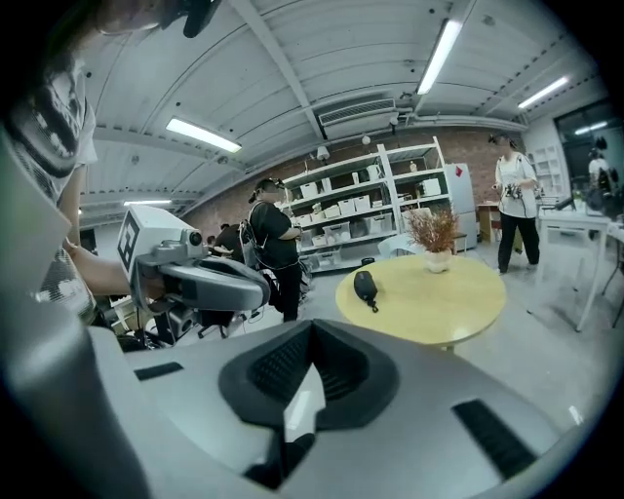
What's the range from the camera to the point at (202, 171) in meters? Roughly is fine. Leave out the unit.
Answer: 2.7
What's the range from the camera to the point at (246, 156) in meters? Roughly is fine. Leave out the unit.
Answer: 2.8
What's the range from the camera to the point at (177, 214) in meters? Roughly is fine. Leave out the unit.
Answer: 4.1
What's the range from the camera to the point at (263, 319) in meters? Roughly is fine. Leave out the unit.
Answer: 1.7
